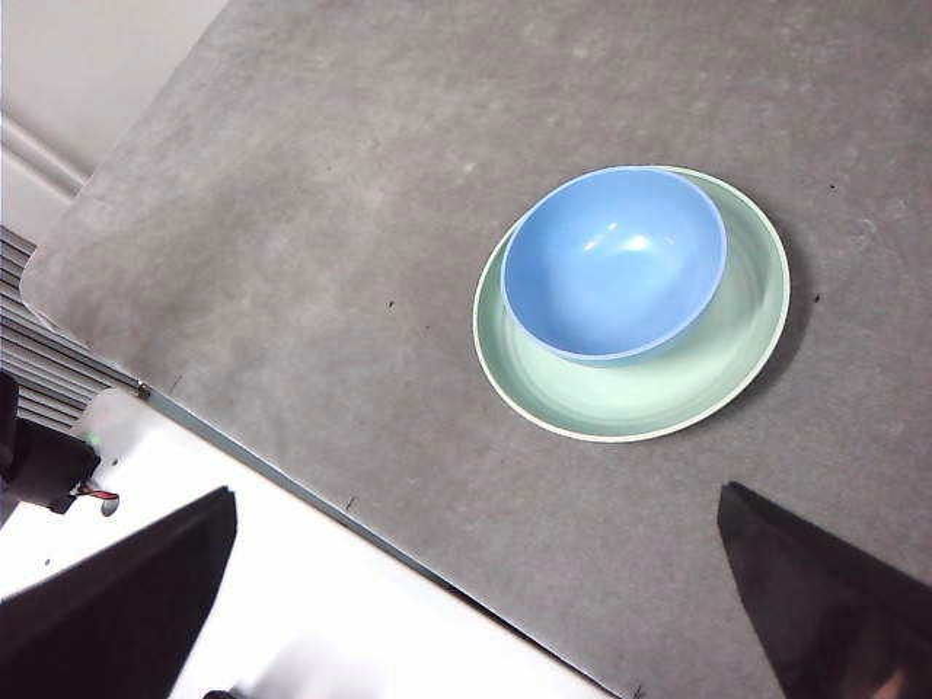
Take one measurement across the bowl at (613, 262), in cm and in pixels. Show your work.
Real span ~ 13.3 cm
Edge pixels: (537, 339), (693, 184)
Span in pixels = sqrt((693 - 537)**2 + (339 - 184)**2) = 220 px
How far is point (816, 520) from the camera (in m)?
0.349
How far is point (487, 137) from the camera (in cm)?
55.3
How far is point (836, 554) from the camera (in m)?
0.092
